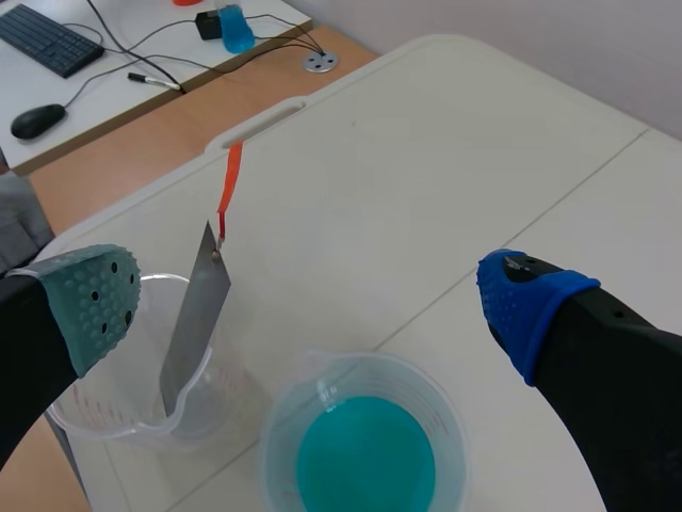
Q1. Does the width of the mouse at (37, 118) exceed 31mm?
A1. yes

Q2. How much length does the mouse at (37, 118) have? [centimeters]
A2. 10.2

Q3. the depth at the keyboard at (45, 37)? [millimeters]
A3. 971

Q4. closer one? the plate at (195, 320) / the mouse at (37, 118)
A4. plate

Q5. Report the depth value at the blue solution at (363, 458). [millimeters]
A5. 246

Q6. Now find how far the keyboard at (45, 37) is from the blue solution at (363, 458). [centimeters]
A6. 120.3

